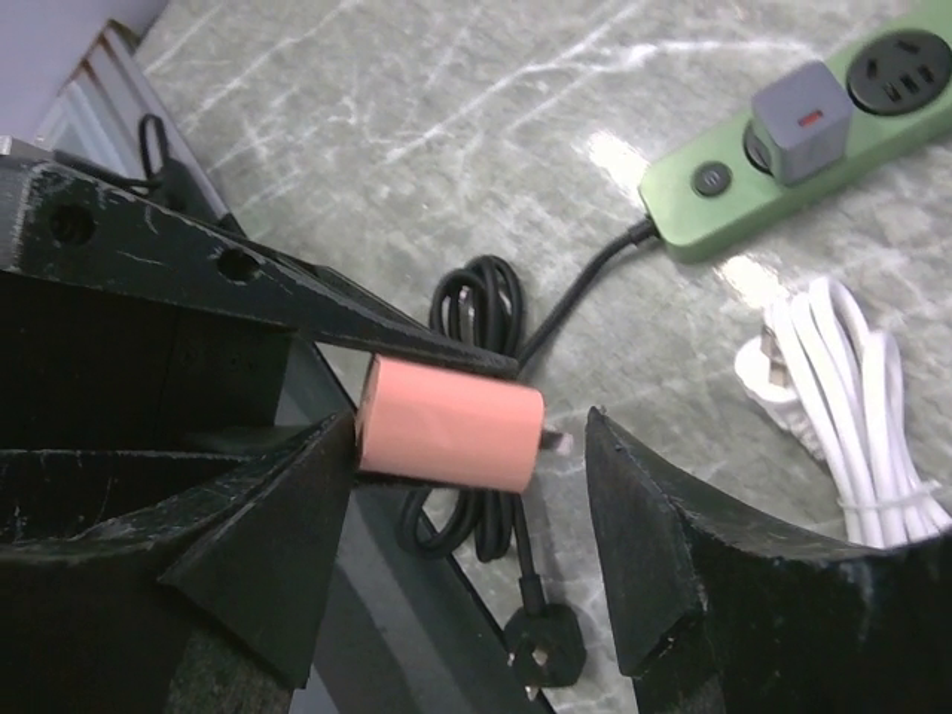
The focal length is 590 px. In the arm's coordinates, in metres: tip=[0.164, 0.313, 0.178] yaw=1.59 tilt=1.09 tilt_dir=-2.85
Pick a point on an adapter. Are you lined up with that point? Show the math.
Adapter: at (448, 424)
Spot straight below the gripper: (466, 426)
Error right in the picture ≈ 0.002 m
Error up in the picture ≈ 0.000 m
Picture right, in the arm's axes = (cos(yaw), sin(yaw)) = (cos(1.59), sin(1.59)) = (-0.019, 1.000)
Picture up, in the arm's axes = (-sin(yaw), cos(yaw)) = (-1.000, -0.019)
Move = error right × picture right + error up × picture up = 0.002 × (-0.019, 1.000) + 0.000 × (-1.000, -0.019) = (0.000, 0.002) m
Target = tip + move = (0.164, 0.313) + (0.000, 0.002) = (0.164, 0.315) m
Distance to move = √(0.000² + 0.002²) = 0.002 m
Lined up (within 0.02 m)? 0.002 < 0.02, so yes
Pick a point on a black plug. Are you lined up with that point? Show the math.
Black plug: at (543, 655)
Spot straight below the gripper: (466, 426)
Error right in the picture ≈ -0.036 m, after correcting for the viewing angle (in raw pixels, the point is right of the landing spot)
Error up in the picture ≈ -0.102 m
Picture right, in the arm's axes = (cos(yaw), sin(yaw)) = (cos(1.59), sin(1.59)) = (-0.019, 1.000)
Picture up, in the arm's axes = (-sin(yaw), cos(yaw)) = (-1.000, -0.019)
Move = error right × picture right + error up × picture up = -0.036 × (-0.019, 1.000) + (-0.102) × (-1.000, -0.019) = (0.103, -0.034) m
Target = tip + move = (0.164, 0.313) + (0.103, -0.034) = (0.267, 0.279) m
Distance to move = √(0.103² + (-0.034)²) = 0.108 m
Lined up (within 0.02 m)? 0.108 ≥ 0.02, so no
